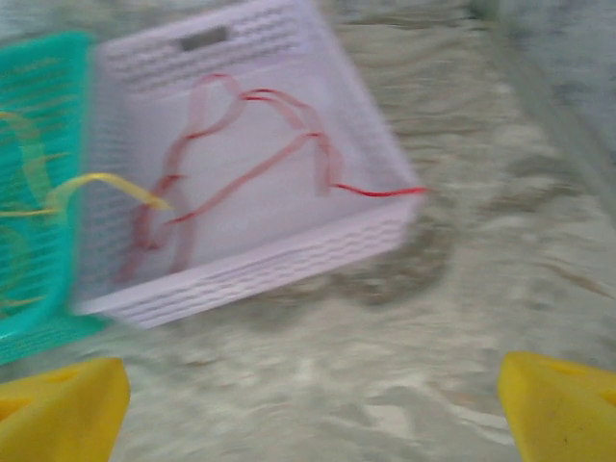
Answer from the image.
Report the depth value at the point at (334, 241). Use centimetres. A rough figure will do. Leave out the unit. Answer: 27
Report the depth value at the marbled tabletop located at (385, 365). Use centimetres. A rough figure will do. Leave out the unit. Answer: 28
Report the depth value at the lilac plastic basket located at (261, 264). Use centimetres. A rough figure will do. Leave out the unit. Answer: 27
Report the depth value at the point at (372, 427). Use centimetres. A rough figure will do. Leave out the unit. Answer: 26
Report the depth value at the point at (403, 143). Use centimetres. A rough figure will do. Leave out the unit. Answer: 39
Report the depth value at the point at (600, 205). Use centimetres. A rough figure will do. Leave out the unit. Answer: 33
